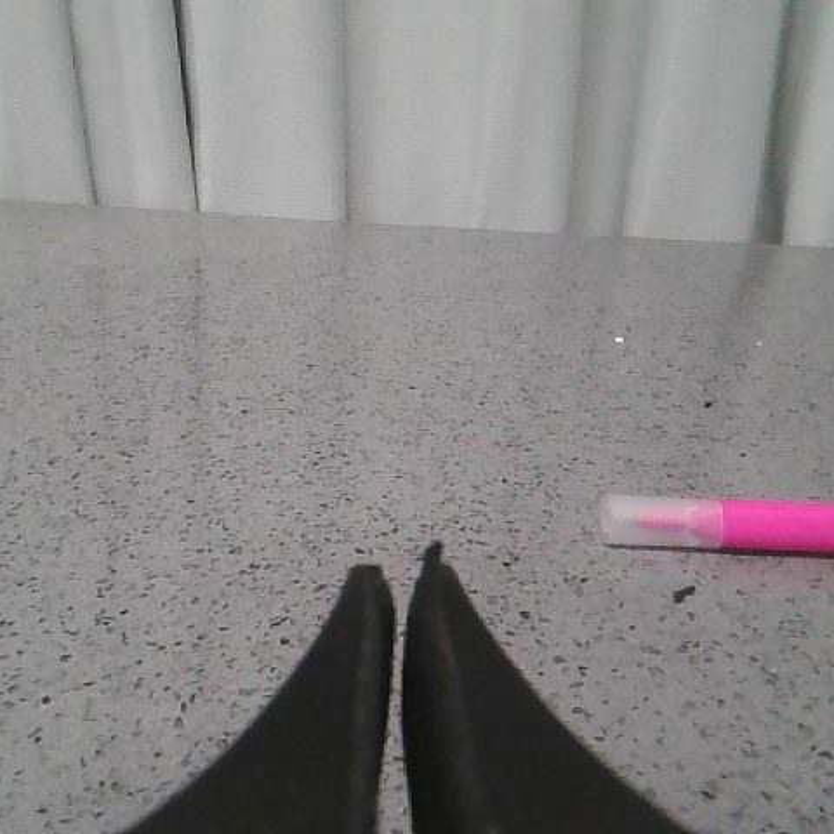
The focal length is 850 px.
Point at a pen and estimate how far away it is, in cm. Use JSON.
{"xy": [640, 522], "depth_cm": 26.7}
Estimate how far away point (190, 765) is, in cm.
19.0
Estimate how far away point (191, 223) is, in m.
0.59
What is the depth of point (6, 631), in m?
0.23
